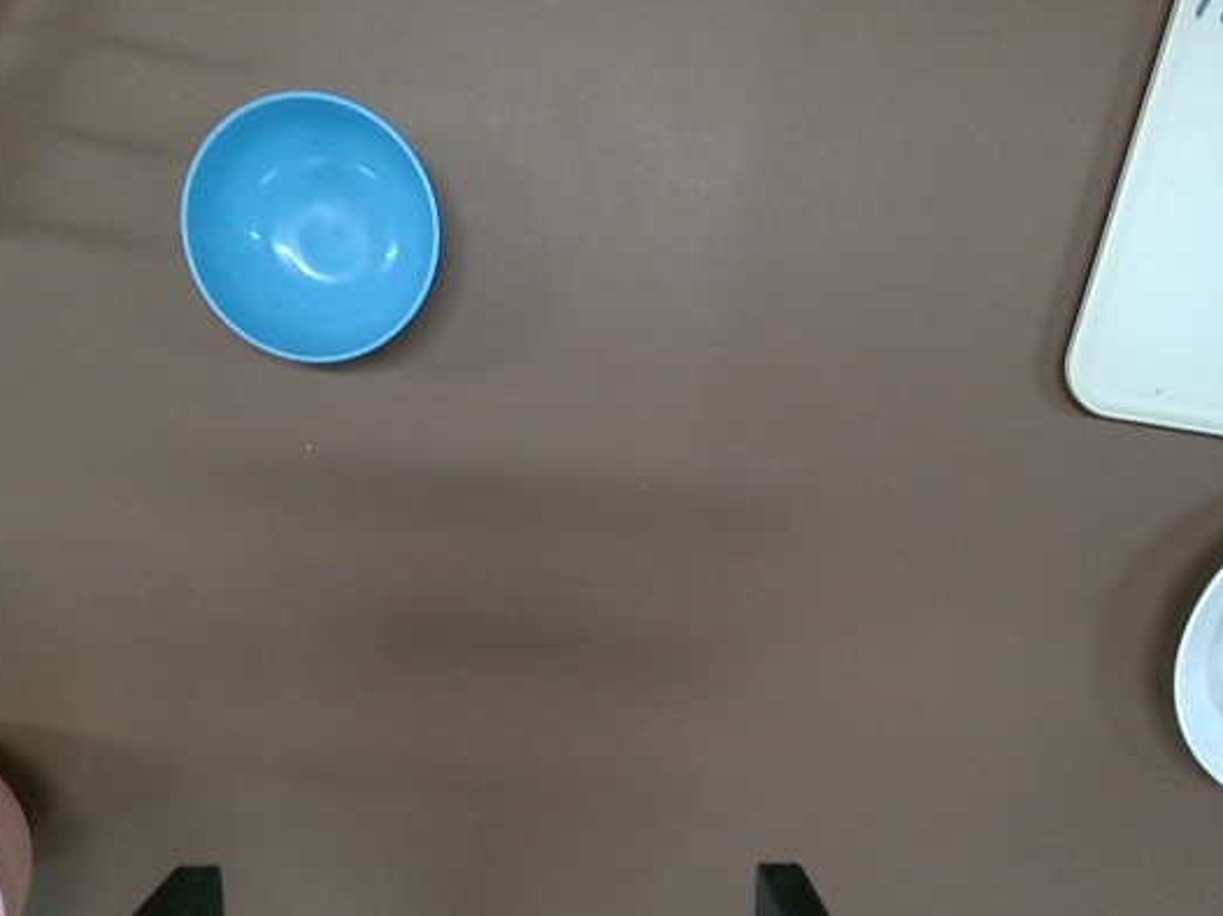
(1) Suppose the lens faces south horizontally: is the blue bowl seen at (305, 208) more to the east or west of the image centre?
Solution: east
(2) If I add a logo on one half, which half makes it overlap the blue bowl seen at (305, 208), left or right?
Solution: left
